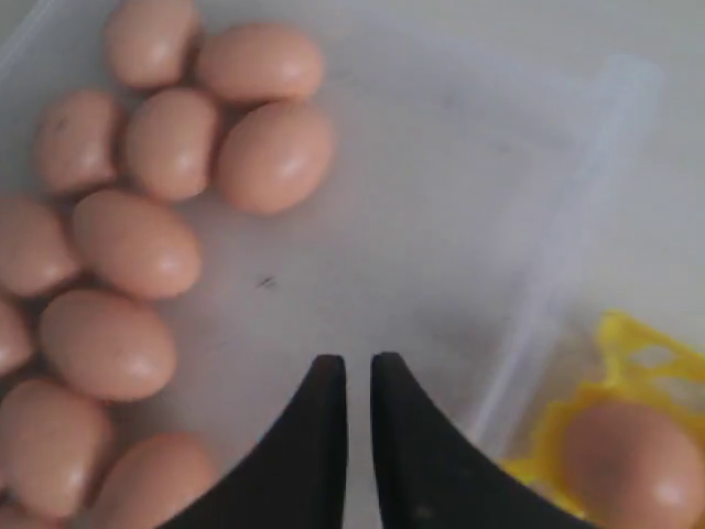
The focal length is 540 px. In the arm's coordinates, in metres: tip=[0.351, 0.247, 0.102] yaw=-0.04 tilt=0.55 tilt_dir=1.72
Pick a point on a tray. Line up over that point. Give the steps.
Tray: pixel (635, 343)
Going straight down, the gripper lands at: (378, 369)
Gap right in the image: about 0.101 m
Gap up in the image: about 0.013 m
Image right, in the arm's axes = (cos(yaw), sin(yaw)) = (cos(-0.04), sin(-0.04)) = (0.999, -0.040)
Image up, in the arm's axes = (-sin(yaw), cos(yaw)) = (0.040, 0.999)
Move = gap right * image right + gap up * image up = 0.101 * (0.999, -0.040) + 0.013 * (0.040, 0.999) = (0.101, 0.009) m
New position = tip + move = (0.351, 0.247) + (0.101, 0.009) = (0.452, 0.256) m
Distance to move = sqrt(0.101^2 + 0.009^2) = 0.101 m
Lined up before the move (within 0.02 m)? 0.101 >= 0.02, so no
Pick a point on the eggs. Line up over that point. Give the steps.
Eggs: pixel (274, 155)
Going straight down, the gripper lands at: (378, 369)
Gap right in the image: about -0.041 m
Gap up in the image: about 0.083 m
Image right, in the arm's axes = (cos(yaw), sin(yaw)) = (cos(-0.04), sin(-0.04)) = (0.999, -0.040)
Image up, in the arm's axes = (-sin(yaw), cos(yaw)) = (0.040, 0.999)
Move = gap right * image right + gap up * image up = -0.041 * (0.999, -0.040) + 0.083 * (0.040, 0.999) = (-0.038, 0.085) m
New position = tip + move = (0.351, 0.247) + (-0.038, 0.085) = (0.313, 0.332) m
Distance to move = sqrt((-0.038)^2 + 0.085^2) = 0.093 m
Lined up before the move (within 0.02 m)? 0.093 >= 0.02, so no
